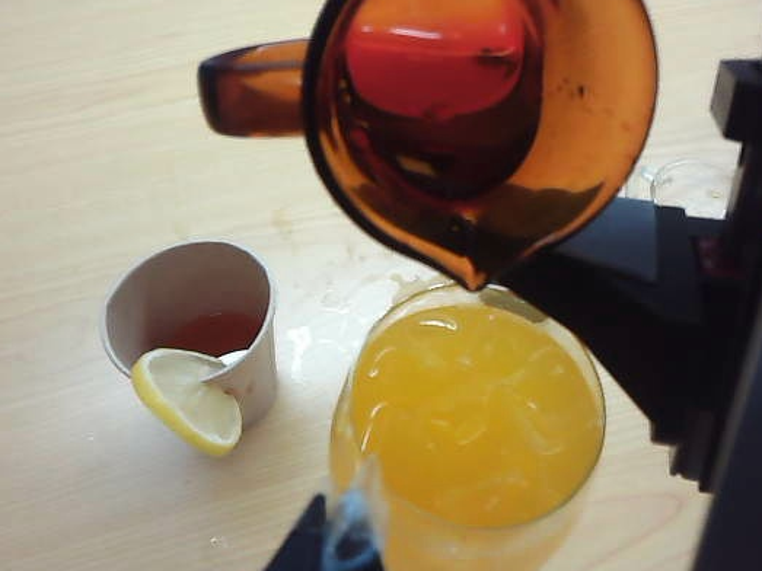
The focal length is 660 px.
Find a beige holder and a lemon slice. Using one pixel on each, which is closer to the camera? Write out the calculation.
Beige holder: pixel (188, 281), depth ≈ 33.1 cm
Lemon slice: pixel (201, 412), depth ≈ 26.9 cm
Comparison: 26.9 < 33.1
Answer: lemon slice
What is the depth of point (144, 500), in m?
0.340
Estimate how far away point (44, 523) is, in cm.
33.3
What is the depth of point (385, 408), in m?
0.168
